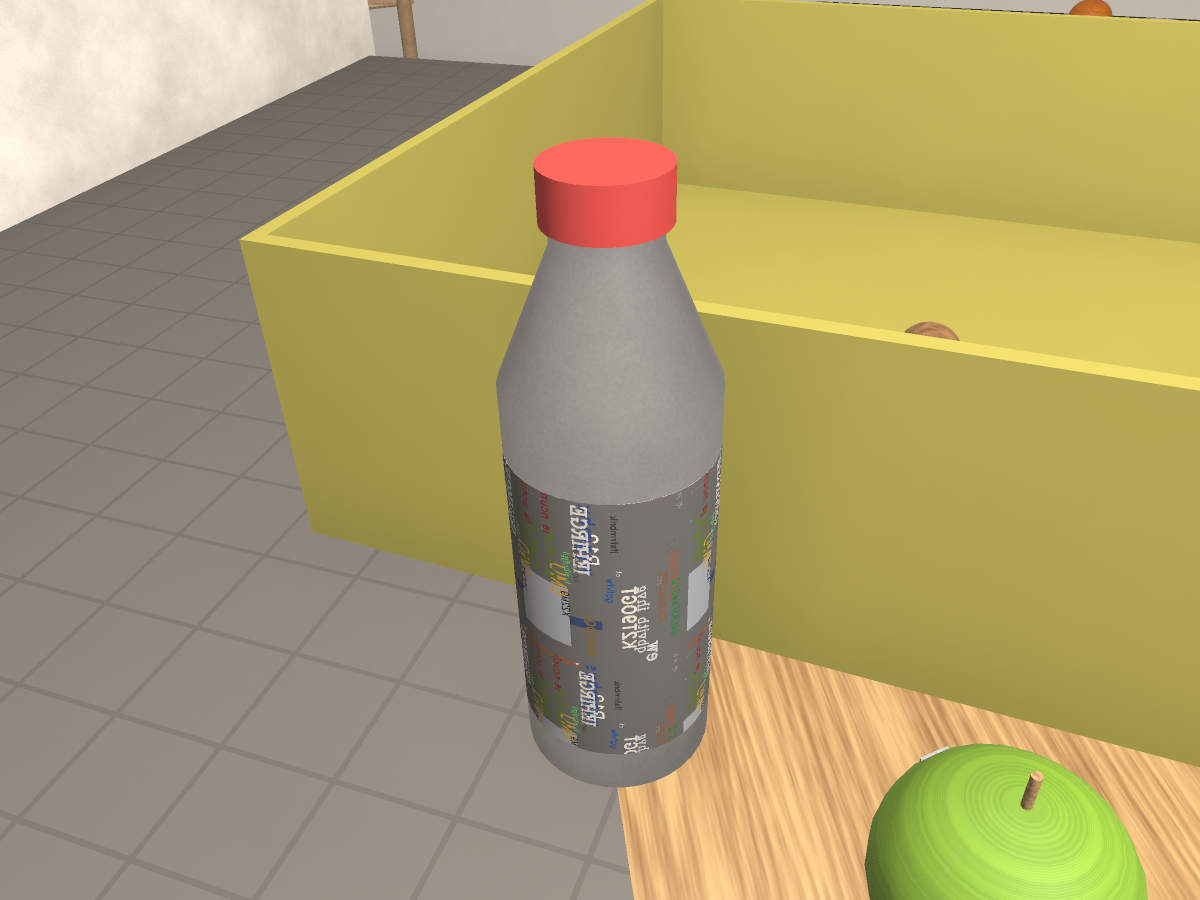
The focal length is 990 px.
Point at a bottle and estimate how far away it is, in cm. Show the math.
Position in the image: (612, 470)
Endpoints: (503, 462), (720, 462)
Size in the image = 720 - 503 = 217 px
True size ~ 5.2 cm
Distance from the camera = focal length * true size / size in the image = 990 * 5.2 / 217 = 23.7 cm
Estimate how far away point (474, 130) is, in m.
0.42
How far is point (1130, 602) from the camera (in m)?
0.26
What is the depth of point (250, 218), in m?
0.65
